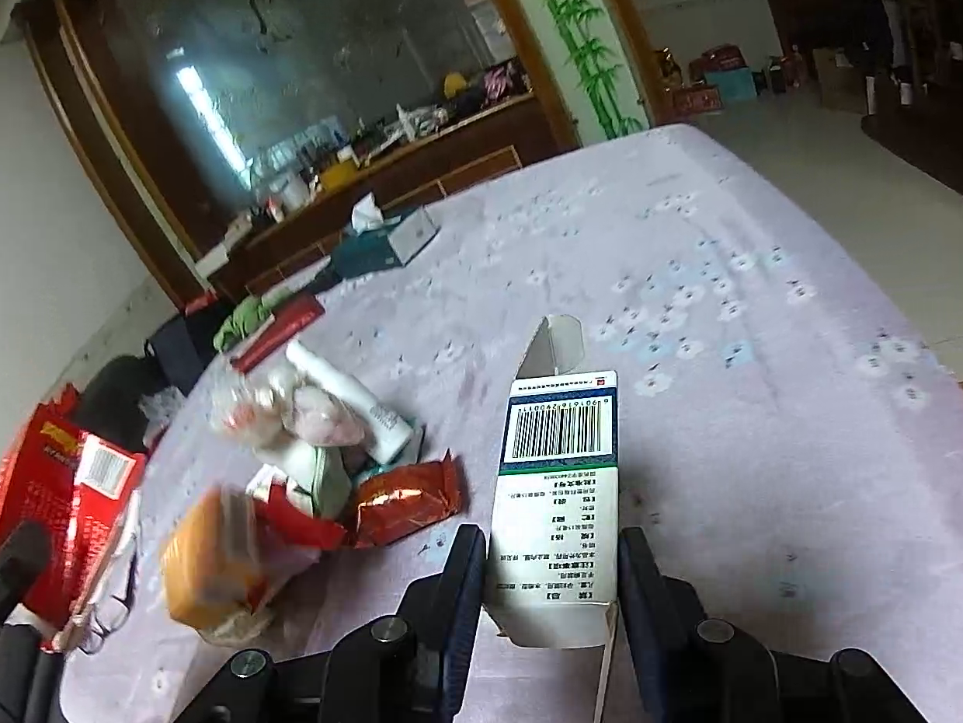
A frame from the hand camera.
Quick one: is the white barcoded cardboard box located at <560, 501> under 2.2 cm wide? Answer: No.
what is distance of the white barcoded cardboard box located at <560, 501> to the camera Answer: 12.0 cm.
